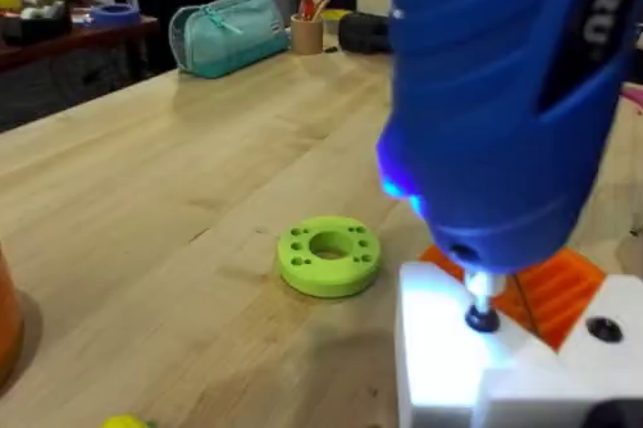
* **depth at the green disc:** 42 centimetres
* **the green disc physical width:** 8 centimetres
